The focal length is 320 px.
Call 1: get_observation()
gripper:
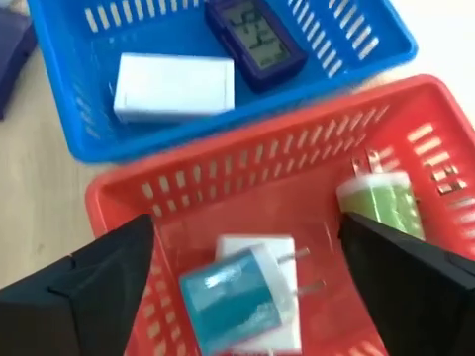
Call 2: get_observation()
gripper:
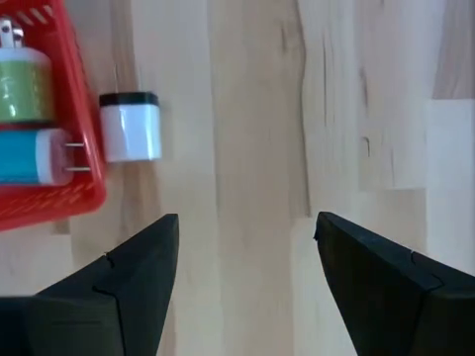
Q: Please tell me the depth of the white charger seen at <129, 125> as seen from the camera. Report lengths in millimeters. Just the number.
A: 164
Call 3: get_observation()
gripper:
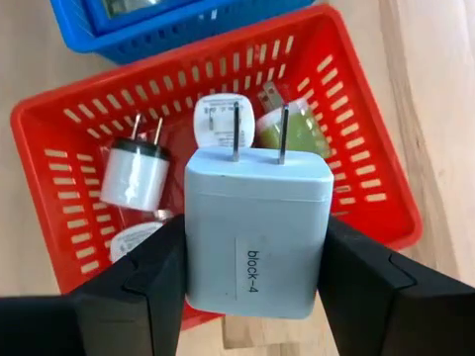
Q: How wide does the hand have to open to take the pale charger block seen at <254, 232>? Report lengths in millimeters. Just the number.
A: 37
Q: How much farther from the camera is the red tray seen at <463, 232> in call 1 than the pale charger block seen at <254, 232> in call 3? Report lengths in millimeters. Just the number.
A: 62
